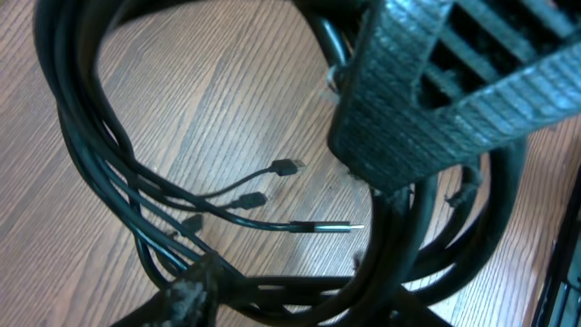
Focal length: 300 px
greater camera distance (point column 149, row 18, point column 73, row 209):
point column 149, row 18
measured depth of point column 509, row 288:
35.6 centimeters
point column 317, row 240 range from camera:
34.2 centimeters
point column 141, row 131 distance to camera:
34.3 centimeters
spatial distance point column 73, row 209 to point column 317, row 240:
27.1 centimeters
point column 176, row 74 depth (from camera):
36.0 centimeters
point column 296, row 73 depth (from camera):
37.8 centimeters
